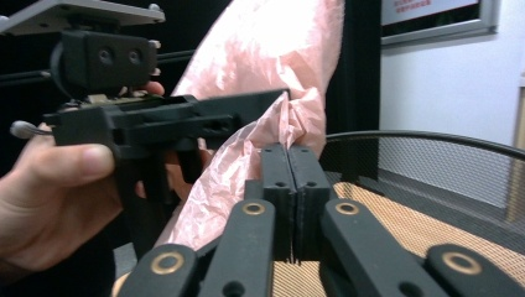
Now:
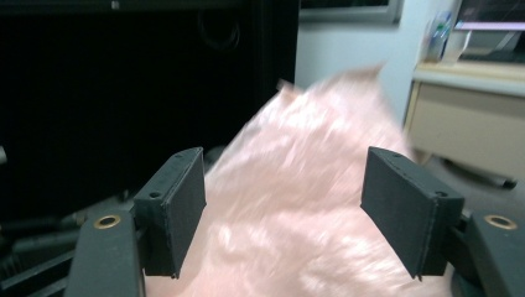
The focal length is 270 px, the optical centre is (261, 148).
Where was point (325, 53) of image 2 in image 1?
[410, 73]
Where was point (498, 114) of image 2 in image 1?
out of view
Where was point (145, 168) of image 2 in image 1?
hidden
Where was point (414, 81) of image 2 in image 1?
[524, 88]
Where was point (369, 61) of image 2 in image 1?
[463, 74]
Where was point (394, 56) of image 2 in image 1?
[493, 65]
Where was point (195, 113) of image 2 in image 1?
hidden
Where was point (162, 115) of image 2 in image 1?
hidden
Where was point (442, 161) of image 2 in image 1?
out of view
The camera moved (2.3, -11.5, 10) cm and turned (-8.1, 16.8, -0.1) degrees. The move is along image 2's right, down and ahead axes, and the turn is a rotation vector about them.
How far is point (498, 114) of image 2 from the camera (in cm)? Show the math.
Same point in image 1: out of view, so can't triangulate
Depth ≈ 109.8 cm
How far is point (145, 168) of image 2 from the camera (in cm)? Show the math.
Same point in image 1: hidden, so can't triangulate
Depth ≈ 146.7 cm
